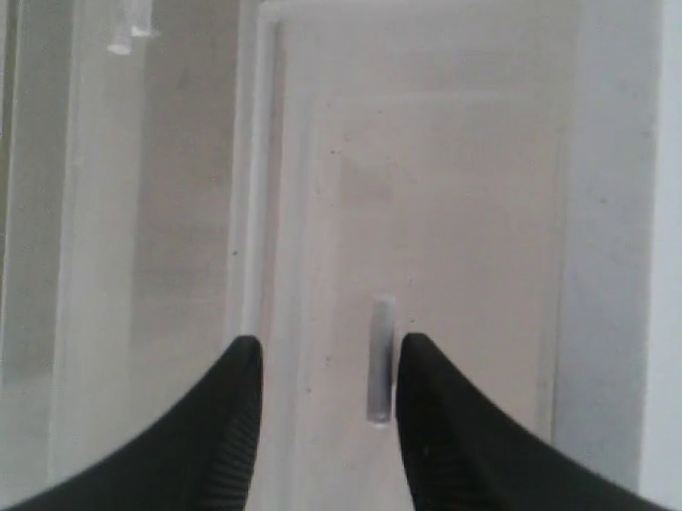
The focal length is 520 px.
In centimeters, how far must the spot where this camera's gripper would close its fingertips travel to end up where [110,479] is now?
6.2

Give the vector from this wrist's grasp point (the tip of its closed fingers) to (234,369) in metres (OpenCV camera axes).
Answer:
(-0.019, -0.006, -0.022)

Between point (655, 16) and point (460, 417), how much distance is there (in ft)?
0.276

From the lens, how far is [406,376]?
0.110 metres

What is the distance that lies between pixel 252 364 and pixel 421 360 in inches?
1.31

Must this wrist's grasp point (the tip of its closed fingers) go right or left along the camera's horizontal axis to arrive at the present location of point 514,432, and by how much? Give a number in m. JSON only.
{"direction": "right", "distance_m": 0.027}

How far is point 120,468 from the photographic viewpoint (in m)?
0.068

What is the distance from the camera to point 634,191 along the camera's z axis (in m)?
0.103

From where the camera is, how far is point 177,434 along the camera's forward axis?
0.252 ft

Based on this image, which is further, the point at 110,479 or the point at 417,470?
the point at 417,470

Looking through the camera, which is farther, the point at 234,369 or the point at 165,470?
the point at 234,369

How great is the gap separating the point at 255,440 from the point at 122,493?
4.9 cm

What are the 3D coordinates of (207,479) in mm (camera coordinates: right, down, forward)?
(-18, 33, 71)

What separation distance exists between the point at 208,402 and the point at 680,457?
91mm

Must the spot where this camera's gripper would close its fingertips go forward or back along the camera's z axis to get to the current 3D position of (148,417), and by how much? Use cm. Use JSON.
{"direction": "forward", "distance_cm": 3.6}

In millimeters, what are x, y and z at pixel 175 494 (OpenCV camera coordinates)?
(-19, 30, 62)

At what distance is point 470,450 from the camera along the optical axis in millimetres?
74

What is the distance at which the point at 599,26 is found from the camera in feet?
0.341

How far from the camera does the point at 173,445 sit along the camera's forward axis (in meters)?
0.074

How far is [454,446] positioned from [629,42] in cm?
8.2

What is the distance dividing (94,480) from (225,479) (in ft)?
0.079

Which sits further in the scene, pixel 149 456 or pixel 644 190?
pixel 644 190

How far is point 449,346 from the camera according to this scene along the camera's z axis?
0.130m

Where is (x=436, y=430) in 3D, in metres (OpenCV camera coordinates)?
(0.016, 0.033, 0.089)

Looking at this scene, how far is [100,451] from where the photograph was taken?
0.530ft
